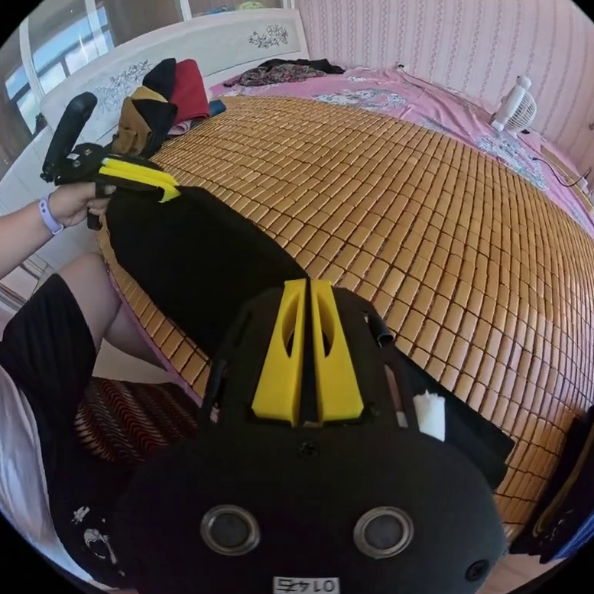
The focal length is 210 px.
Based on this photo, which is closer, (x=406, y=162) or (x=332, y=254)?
(x=332, y=254)

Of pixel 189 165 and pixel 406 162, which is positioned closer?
pixel 406 162

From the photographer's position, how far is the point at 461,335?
201mm

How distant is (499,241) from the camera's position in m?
0.245

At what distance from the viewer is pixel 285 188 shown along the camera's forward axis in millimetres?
342

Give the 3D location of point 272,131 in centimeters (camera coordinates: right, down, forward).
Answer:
(-6.9, -42.0, 44.8)

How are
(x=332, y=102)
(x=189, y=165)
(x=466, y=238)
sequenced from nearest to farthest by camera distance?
1. (x=466, y=238)
2. (x=189, y=165)
3. (x=332, y=102)

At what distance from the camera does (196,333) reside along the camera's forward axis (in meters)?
0.240

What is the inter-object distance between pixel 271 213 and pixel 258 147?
9.66 inches

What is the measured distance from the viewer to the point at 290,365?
7.3 cm

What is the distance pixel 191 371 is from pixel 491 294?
391mm

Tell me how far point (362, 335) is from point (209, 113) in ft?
2.681

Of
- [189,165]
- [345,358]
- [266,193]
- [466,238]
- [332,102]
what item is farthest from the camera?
[332,102]

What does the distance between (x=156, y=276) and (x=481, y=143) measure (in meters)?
0.879

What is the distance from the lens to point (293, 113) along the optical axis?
0.498 metres

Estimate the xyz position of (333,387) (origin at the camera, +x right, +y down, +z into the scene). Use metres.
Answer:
(0.011, 0.029, 0.065)

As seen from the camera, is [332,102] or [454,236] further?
[332,102]

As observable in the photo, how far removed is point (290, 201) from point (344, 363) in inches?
12.20

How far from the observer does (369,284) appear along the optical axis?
0.796ft

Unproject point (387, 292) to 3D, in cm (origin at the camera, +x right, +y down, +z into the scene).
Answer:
(10.6, -0.4, 23.6)

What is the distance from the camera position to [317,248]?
10.81 inches

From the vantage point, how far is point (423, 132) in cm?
40.4

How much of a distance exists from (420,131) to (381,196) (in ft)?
1.152
